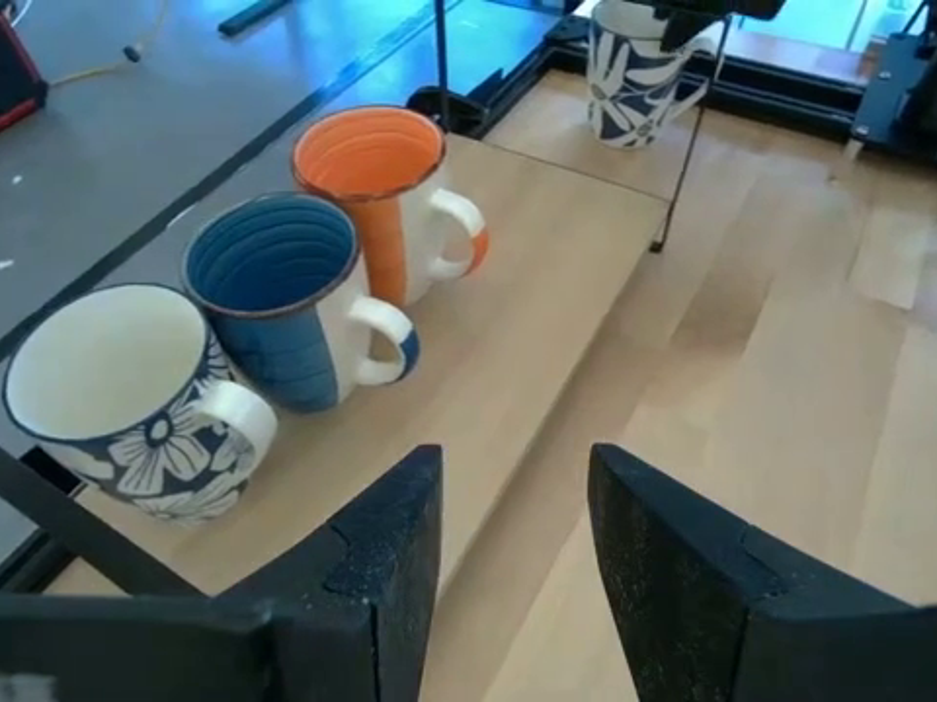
Query: Which is nearer the gripper: the white flowered mug at pixel x=125, y=398, or the orange mug at pixel x=367, y=155? Tell me briefly.
Result: The white flowered mug.
Query: How far forward of the tool tip is the wooden board at pixel x=508, y=322, along the tool axis? Tell me briefly.
Result: About 294 mm.
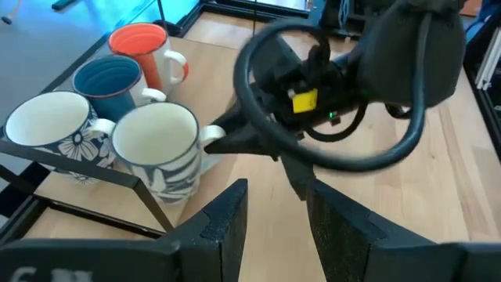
Query: How far forward of the tool tip is the white flowered mug at pixel x=48, y=124, along the tool axis? Tell me briefly.
Result: About 186 mm.
